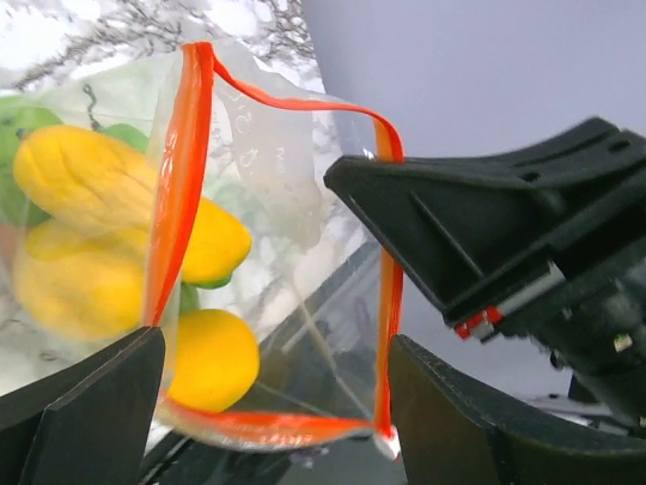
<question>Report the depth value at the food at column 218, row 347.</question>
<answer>0.287 m</answer>
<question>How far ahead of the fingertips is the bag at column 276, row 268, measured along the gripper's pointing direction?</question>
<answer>0.290 m</answer>
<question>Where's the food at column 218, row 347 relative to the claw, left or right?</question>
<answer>left</answer>
